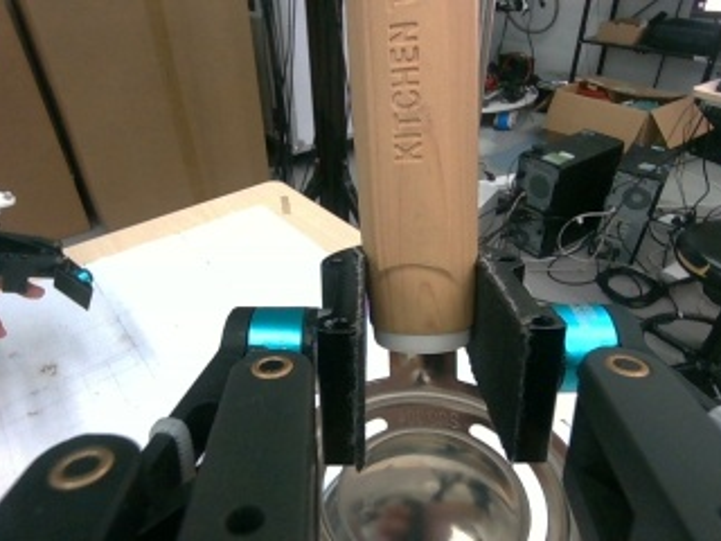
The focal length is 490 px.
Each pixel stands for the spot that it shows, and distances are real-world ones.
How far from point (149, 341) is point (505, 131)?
8.980ft

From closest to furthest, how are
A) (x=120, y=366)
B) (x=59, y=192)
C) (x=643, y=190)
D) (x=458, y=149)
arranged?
(x=458, y=149), (x=120, y=366), (x=643, y=190), (x=59, y=192)

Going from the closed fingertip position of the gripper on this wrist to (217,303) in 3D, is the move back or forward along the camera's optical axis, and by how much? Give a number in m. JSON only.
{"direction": "forward", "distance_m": 0.458}

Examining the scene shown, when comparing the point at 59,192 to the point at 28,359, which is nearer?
the point at 28,359

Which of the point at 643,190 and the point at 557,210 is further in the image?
the point at 557,210

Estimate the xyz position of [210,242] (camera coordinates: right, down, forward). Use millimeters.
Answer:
(-208, -39, 685)

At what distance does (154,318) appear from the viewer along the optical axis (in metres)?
0.551

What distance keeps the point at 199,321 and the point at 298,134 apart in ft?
6.080

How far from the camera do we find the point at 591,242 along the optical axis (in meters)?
1.801

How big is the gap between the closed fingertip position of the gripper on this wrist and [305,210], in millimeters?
676

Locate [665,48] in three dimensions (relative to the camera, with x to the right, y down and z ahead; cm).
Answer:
(178.0, -129.4, 280.6)

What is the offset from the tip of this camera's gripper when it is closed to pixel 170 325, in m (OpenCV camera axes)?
(-0.219, 0.054, 0.428)

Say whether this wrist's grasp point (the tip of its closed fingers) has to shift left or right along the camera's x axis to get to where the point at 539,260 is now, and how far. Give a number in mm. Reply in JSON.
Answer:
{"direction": "right", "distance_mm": 650}

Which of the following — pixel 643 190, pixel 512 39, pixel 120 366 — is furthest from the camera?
pixel 512 39

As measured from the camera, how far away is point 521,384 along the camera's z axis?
7.4 centimetres

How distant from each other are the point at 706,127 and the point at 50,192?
9.982ft

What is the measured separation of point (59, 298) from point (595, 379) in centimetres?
65.5

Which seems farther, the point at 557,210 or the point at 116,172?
the point at 116,172

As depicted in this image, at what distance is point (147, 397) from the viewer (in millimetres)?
458

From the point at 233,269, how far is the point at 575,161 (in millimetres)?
1372

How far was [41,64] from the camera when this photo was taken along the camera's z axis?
1.634 m

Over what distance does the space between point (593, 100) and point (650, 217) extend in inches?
46.76

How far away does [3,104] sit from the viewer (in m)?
1.595

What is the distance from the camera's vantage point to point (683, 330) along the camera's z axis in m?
1.373

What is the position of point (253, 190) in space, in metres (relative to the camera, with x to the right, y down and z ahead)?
(-0.183, -0.137, 0.841)

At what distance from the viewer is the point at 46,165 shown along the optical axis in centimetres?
174.3

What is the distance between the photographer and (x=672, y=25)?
108.85 inches
